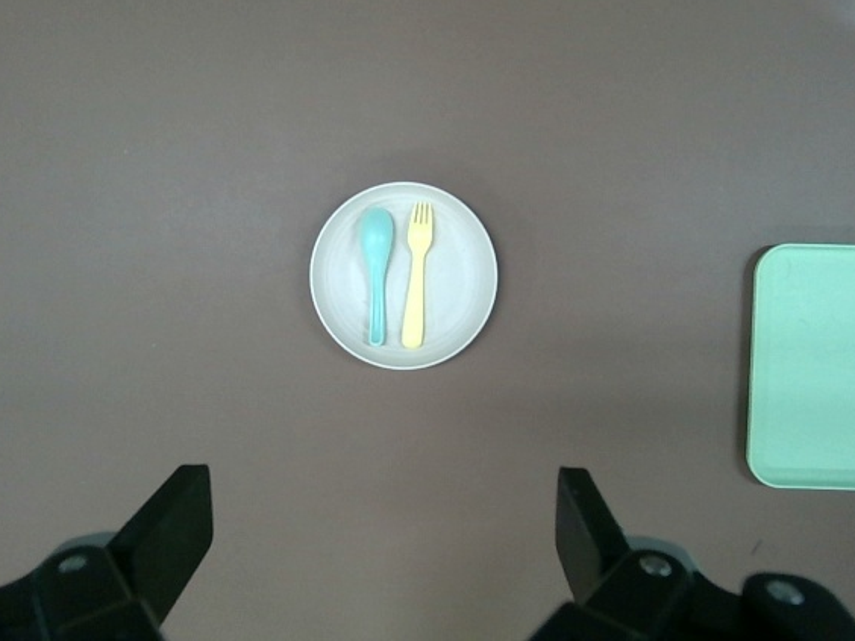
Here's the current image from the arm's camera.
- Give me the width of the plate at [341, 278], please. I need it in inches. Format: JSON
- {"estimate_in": 8.0}
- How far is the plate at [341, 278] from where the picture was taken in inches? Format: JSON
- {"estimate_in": 25.2}
